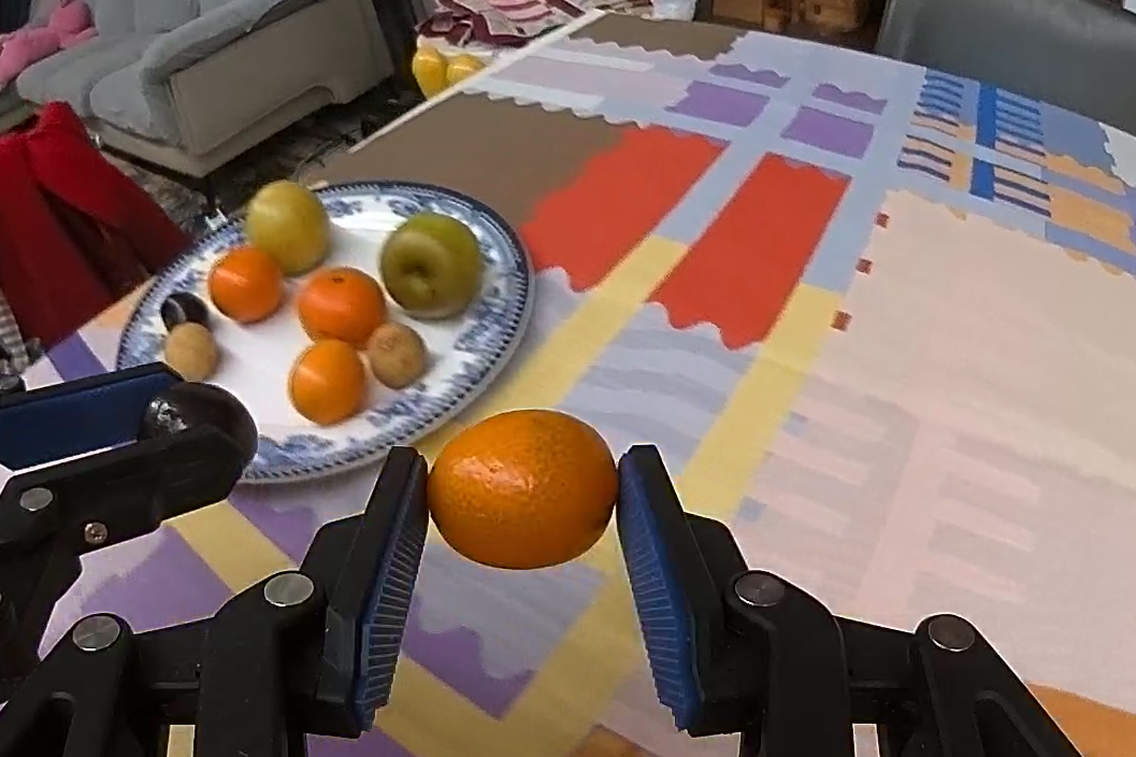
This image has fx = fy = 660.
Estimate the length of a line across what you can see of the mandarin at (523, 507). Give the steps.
Real size ≈ 2.9 cm
Opposite edges: (523, 410), (523, 570)
Size in the image = 570 − 410 = 160 px
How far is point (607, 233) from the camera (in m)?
0.359
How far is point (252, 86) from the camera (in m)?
1.773
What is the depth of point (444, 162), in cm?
44.1
